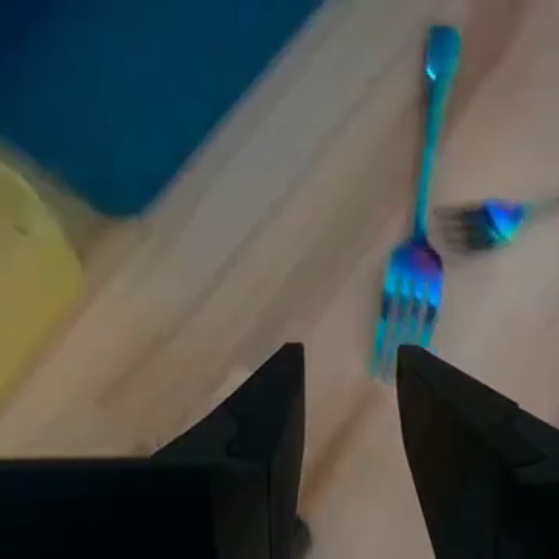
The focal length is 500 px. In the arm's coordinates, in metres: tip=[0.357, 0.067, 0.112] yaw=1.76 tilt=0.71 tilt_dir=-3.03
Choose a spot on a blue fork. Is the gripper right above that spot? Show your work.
Blue fork: at (413, 274)
Where the gripper would land: (321, 423)
Error right in the picture ≈ 0.039 m
Error up in the picture ≈ 0.063 m
Picture right, in the arm's axes = (cos(yaw), sin(yaw)) = (cos(1.76), sin(1.76)) = (-0.188, 0.982)
Picture up, in the arm's axes = (-sin(yaw), cos(yaw)) = (-0.982, -0.188)
Move = error right × picture right + error up × picture up = 0.039 × (-0.188, 0.982) + 0.063 × (-0.982, -0.188) = (-0.069, 0.026) m
New position = tip + move = (0.357, 0.067) + (-0.069, 0.026) = (0.288, 0.093) m
Length of the move = √((-0.069)² + 0.026²) = 0.074 m
Lined up (within 0.02 m)? 0.074 ≥ 0.02, so no
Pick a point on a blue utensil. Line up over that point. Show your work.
Blue utensil: at (483, 225)
Where the gripper would land: (321, 423)
Error right in the picture ≈ 0.082 m
Error up in the picture ≈ 0.096 m
Picture right, in the arm's axes = (cos(yaw), sin(yaw)) = (cos(1.76), sin(1.76)) = (-0.188, 0.982)
Picture up, in the arm's axes = (-sin(yaw), cos(yaw)) = (-0.982, -0.188)
Move = error right × picture right + error up × picture up = 0.082 × (-0.188, 0.982) + 0.096 × (-0.982, -0.188) = (-0.110, 0.062) m
New position = tip + move = (0.357, 0.067) + (-0.110, 0.062) = (0.247, 0.129) m
Length of the move = √((-0.110)² + 0.062²) = 0.126 m
Lined up before moving (within 0.02 m)? 0.126 ≥ 0.02, so no
